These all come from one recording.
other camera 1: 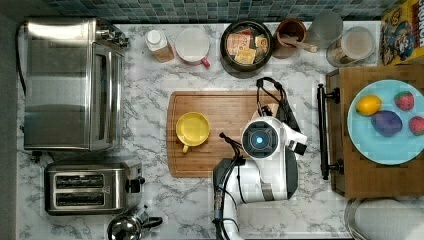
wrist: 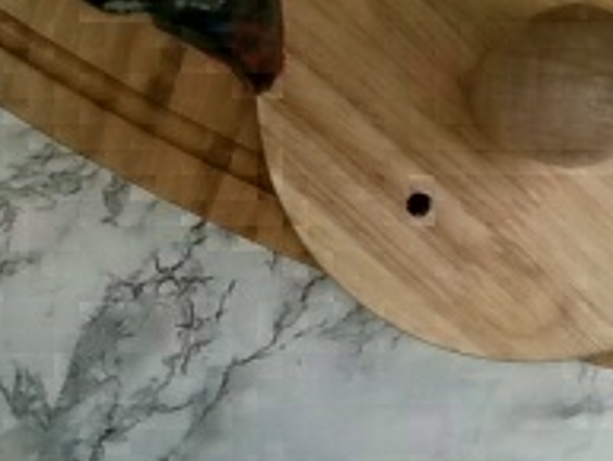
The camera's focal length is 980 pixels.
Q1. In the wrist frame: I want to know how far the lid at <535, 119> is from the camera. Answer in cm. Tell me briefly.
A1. Around 18.8 cm.

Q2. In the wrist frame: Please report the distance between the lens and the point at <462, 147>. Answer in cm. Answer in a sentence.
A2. Its depth is about 24.1 cm.

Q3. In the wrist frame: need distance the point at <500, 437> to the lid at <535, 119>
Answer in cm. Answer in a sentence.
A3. I'd say 14.8 cm.

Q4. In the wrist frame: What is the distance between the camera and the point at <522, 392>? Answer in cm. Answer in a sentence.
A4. That's 30.4 cm.

